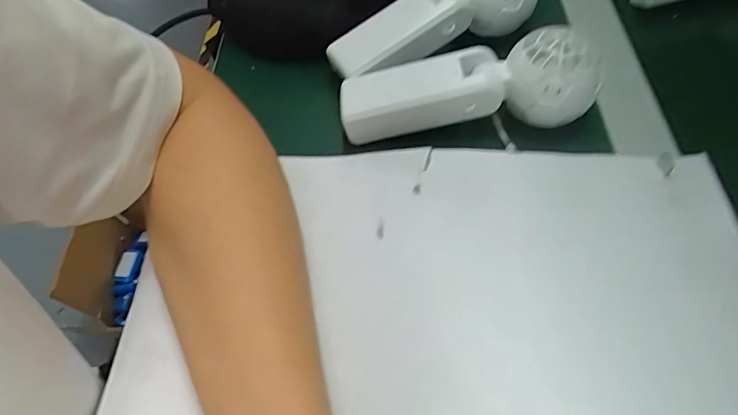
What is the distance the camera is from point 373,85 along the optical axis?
346mm

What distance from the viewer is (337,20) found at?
374 mm

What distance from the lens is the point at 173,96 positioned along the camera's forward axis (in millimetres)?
264

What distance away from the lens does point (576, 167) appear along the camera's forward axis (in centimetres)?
32.5

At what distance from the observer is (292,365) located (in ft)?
0.71

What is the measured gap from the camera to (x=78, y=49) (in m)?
0.23

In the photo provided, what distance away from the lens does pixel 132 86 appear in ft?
0.82

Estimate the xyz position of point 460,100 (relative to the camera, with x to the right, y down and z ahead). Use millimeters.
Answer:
(58, -68, 323)

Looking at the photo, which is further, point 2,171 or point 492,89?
point 492,89

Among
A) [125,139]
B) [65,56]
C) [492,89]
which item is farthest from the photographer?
[492,89]

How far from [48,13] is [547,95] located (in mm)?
269

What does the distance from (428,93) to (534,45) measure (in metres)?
0.07

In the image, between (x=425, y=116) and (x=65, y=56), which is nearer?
(x=65, y=56)

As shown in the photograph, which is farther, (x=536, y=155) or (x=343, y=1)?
(x=343, y=1)

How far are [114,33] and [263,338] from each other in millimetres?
166

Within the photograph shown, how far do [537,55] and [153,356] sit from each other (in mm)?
286

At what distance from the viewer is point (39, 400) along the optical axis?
0.24 metres

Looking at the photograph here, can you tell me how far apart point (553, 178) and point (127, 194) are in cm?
25.3

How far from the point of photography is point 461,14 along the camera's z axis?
1.200 ft

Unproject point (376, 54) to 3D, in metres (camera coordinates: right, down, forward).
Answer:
(0.005, -0.108, 0.360)

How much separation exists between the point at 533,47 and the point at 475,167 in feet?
0.27

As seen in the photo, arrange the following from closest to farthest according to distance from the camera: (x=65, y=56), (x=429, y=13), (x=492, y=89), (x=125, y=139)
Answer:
(x=65, y=56)
(x=125, y=139)
(x=492, y=89)
(x=429, y=13)

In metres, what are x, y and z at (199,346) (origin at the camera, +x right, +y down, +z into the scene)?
(-0.080, 0.065, 0.239)
